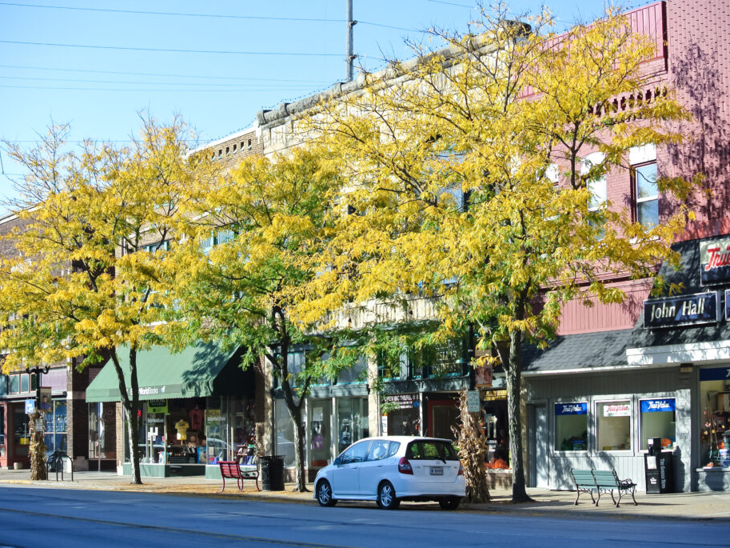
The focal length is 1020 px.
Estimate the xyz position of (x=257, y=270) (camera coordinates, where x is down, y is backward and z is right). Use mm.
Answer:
(-106, -27030, -2861)

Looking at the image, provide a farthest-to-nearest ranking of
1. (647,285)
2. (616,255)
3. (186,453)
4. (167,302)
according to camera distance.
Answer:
1. (186,453)
2. (167,302)
3. (647,285)
4. (616,255)

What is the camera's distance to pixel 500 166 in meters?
21.1

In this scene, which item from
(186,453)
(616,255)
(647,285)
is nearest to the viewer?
(616,255)

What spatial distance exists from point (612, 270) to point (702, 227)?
101 inches

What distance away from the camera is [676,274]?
77.0 ft

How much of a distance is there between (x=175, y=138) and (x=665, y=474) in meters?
18.6

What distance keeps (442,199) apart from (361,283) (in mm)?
2666

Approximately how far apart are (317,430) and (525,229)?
14703mm

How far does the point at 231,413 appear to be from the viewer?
36601 mm

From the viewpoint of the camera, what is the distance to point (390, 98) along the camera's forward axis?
75.3ft

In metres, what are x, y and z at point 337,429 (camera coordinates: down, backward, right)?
(4.97, -32.68, -0.87)

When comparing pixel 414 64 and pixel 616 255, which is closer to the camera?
pixel 616 255

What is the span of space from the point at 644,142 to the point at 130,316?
693 inches

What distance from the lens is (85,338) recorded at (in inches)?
1272

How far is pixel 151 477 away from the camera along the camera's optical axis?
128 feet

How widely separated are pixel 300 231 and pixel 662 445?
33.5ft

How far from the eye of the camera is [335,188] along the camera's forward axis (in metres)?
27.5

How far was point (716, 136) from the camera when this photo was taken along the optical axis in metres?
23.4

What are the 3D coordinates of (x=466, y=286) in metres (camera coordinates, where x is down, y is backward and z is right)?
(0.27, -21.68, 2.15)

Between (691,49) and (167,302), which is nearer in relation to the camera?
(691,49)

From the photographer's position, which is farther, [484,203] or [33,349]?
[33,349]

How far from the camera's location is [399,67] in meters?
22.7
